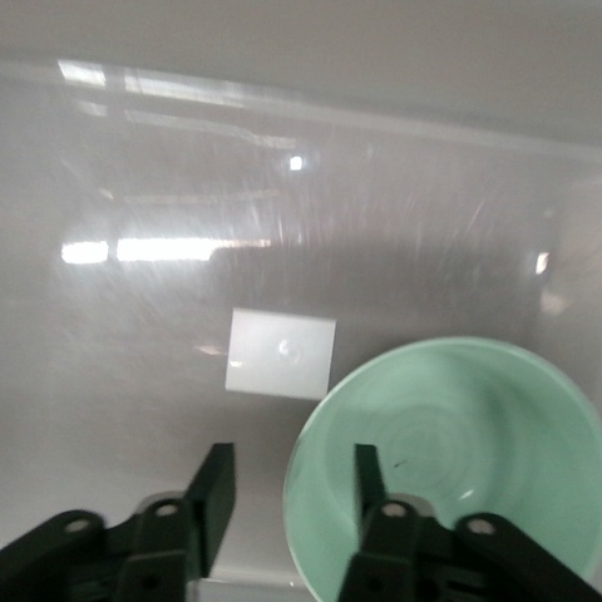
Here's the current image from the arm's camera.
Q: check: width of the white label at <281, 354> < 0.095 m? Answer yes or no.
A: Yes.
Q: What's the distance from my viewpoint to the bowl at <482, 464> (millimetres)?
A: 223
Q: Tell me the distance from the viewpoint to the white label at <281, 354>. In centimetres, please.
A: 21.4
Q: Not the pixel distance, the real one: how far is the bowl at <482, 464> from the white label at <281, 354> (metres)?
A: 0.106
